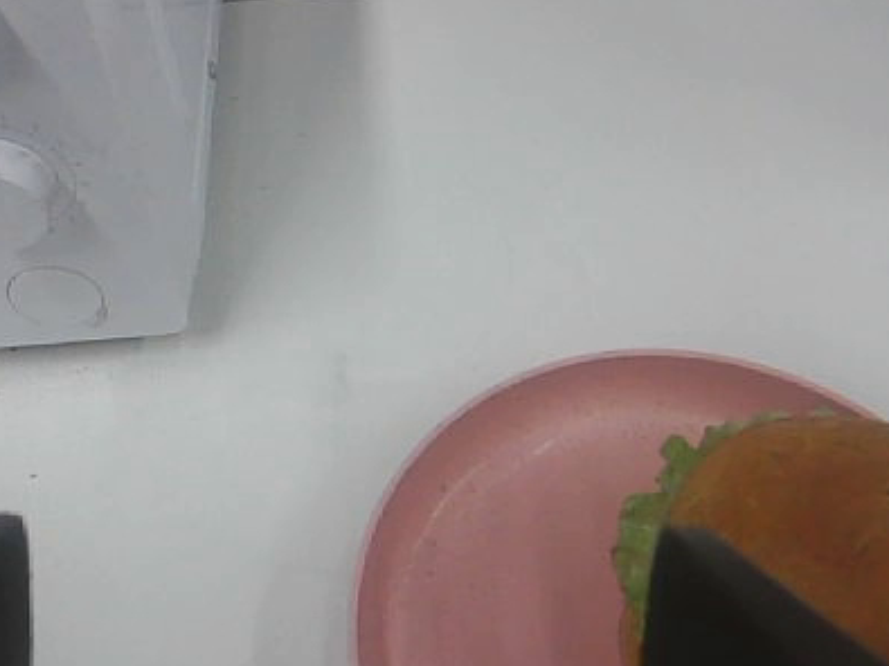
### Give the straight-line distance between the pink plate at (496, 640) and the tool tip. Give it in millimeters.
Approx. 258 millimeters

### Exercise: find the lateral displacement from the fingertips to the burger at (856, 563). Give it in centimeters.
Right: 12.1 centimeters

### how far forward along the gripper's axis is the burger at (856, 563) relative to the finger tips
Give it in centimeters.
Approx. 12.1 centimeters

